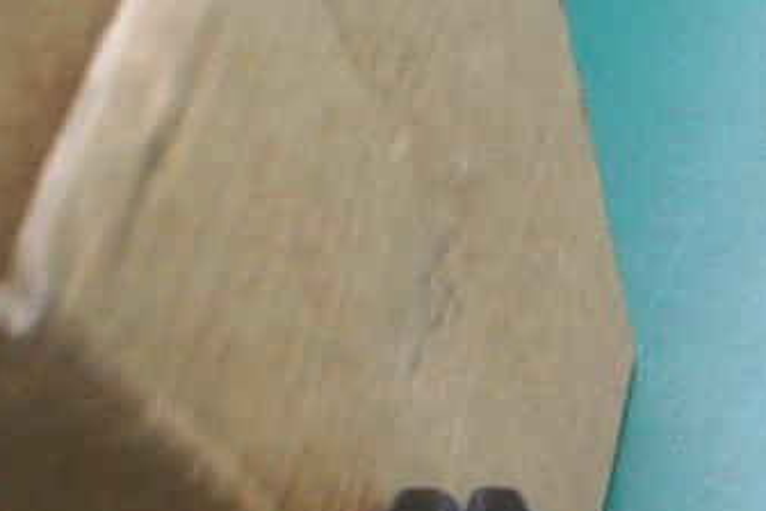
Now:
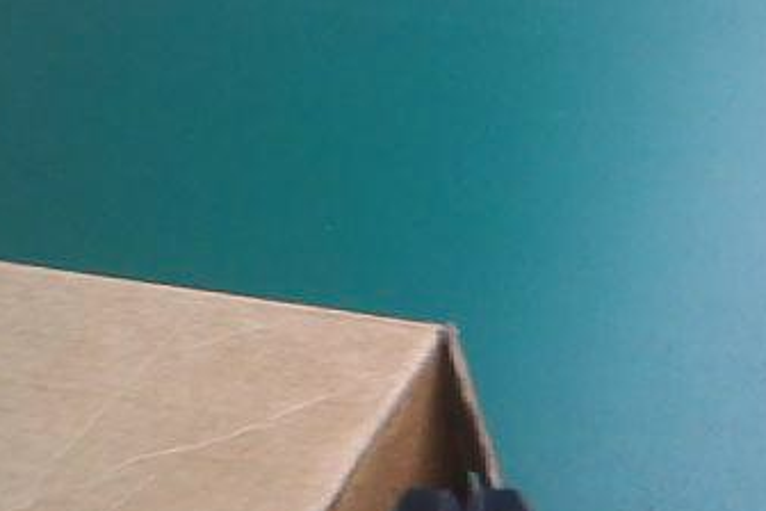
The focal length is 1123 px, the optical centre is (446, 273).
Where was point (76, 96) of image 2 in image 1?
out of view
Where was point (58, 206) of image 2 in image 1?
out of view
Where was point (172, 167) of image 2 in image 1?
out of view
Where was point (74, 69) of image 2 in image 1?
out of view
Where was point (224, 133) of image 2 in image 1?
out of view
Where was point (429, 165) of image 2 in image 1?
out of view
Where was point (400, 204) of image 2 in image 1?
out of view
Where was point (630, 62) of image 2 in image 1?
out of view
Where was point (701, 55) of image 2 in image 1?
out of view
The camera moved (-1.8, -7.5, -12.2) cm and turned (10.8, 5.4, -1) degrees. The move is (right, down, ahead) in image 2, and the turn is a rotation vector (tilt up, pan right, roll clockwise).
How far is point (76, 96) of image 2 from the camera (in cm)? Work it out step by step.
Same point in image 1: out of view, so can't triangulate
Depth: about 62.2 cm
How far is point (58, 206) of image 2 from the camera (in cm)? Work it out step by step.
Same point in image 1: out of view, so can't triangulate
Depth: about 57.0 cm
